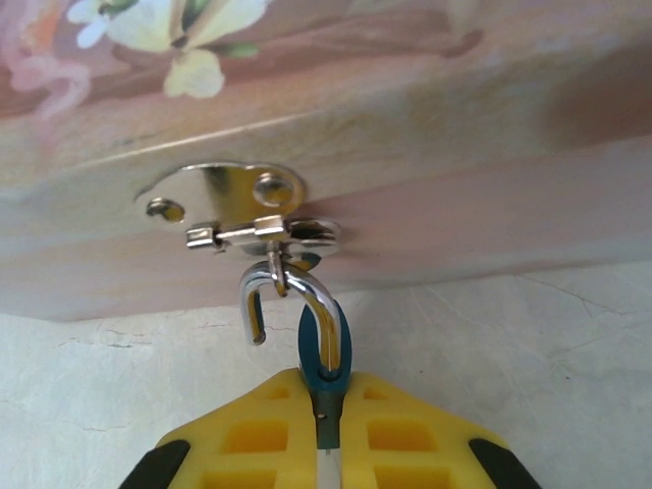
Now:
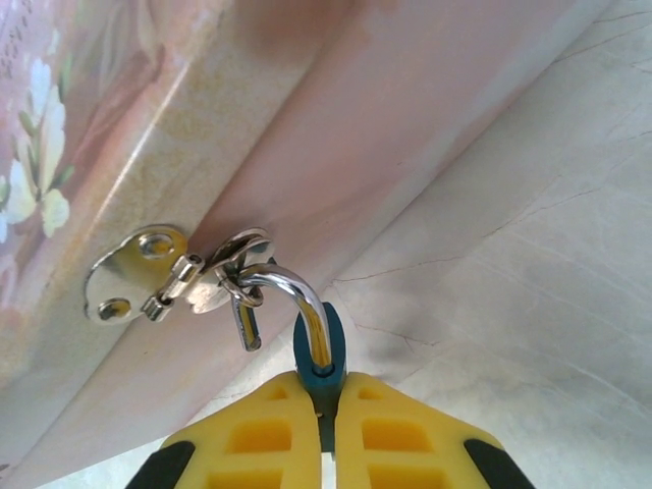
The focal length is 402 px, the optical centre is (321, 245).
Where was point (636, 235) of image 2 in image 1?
out of view
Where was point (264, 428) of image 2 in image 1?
moved
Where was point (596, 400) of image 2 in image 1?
out of view
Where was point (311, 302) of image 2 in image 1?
moved
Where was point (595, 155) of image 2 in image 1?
out of view
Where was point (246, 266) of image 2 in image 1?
moved
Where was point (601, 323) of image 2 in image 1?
out of view
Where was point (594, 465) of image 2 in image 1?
out of view
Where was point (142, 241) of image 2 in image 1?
moved
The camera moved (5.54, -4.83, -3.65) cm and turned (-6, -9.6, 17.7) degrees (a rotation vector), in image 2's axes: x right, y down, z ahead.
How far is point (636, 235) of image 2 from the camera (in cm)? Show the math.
Match in image 1: out of view, so can't triangulate
Depth ~ 10.2 cm
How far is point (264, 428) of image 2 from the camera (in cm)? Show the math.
Match in image 1: it moved, so can't triangulate
Depth ~ 7.2 cm
